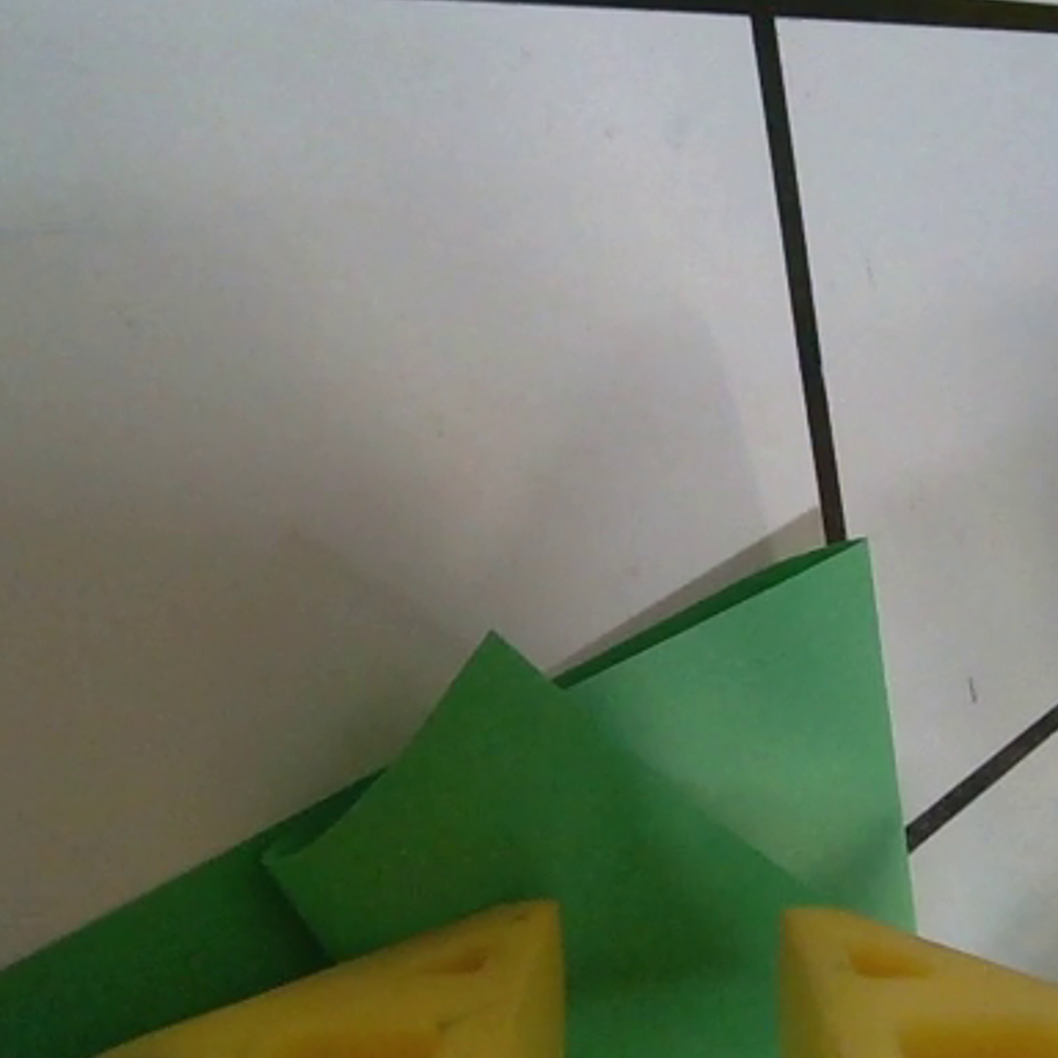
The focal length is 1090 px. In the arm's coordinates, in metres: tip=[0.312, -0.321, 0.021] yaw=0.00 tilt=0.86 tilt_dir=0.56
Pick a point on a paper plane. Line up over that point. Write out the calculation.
Paper plane: at (681, 778)
Going straight down, the gripper lands at: (631, 946)
Gap right in the picture ≈ 0.011 m
Gap up in the picture ≈ 0.012 m
Picture right, in the arm's axes = (cos(yaw), sin(yaw)) = (cos(0.00), sin(0.00)) = (1.000, 0.000)
Picture up, in the arm's axes = (-sin(yaw), cos(yaw)) = (0.000, 1.000)
Move = gap right × picture right + gap up × picture up = 0.011 × (1.000, 0.000) + 0.012 × (0.000, 1.000) = (0.011, 0.012) m
Target = tip + move = (0.312, -0.321) + (0.011, 0.012) = (0.323, -0.309) m
Distance to move = √(0.011² + 0.012²) = 0.016 m
Already lined up (within 0.02 m)? 0.016 < 0.02, so yes
